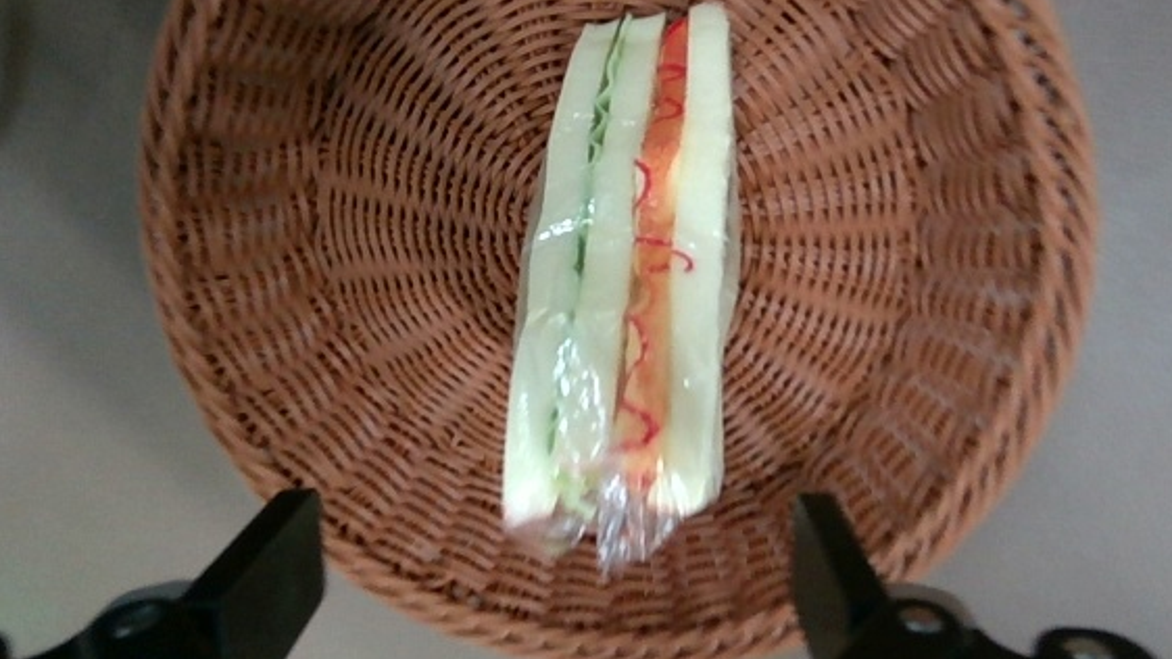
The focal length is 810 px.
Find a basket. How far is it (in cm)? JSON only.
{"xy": [338, 163], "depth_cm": 29.3}
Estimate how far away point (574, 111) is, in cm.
23.2
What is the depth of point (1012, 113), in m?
0.224
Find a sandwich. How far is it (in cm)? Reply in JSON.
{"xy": [626, 293], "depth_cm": 19.7}
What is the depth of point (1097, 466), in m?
0.294
